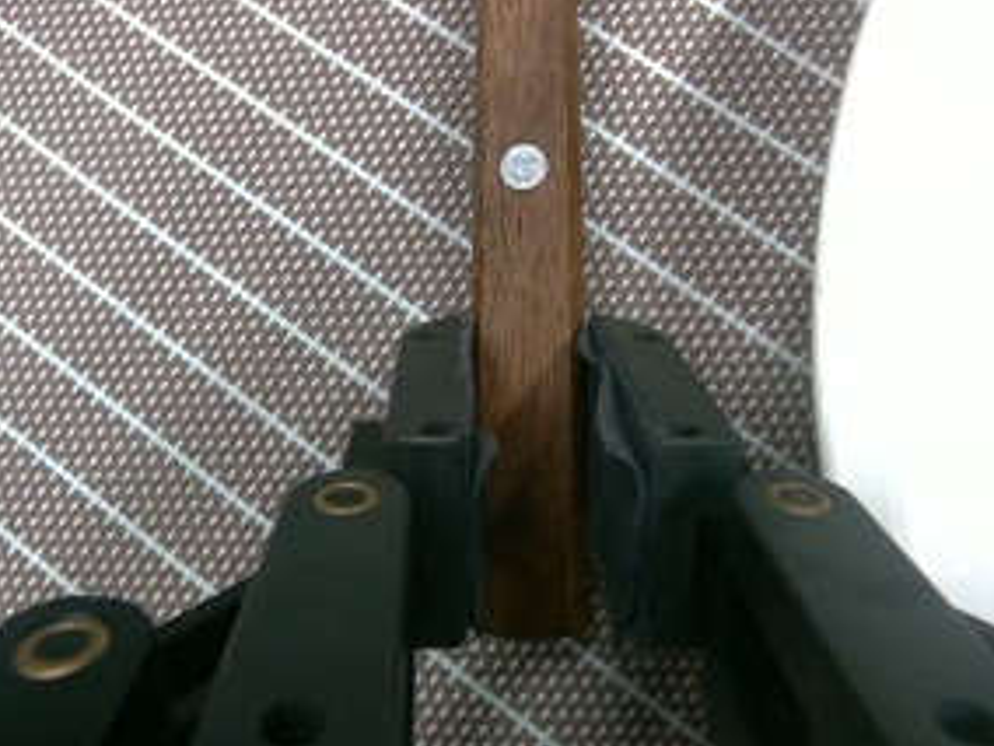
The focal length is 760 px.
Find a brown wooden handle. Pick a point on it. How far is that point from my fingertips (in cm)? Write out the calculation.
Where the fingertips would meet: at (547, 426), depth ~ 11.2 cm
Brown wooden handle: at (530, 239), depth ~ 10.0 cm
Ahead = object depth - fingertip depth = 10.0 - 11.2 = -1.2 cm
Right of the fingertips ~ -0.3 cm
Down from the fingertips ~ -2.5 cm
Distance = sqrt(ahead**2 + right**2 + down**2) = sqrt((-1.2)**2 + (-0.3)**2 + (-2.5)**2) = 2.8 cm
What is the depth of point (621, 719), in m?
0.10
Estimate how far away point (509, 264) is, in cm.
10.0
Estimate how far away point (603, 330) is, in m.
0.10
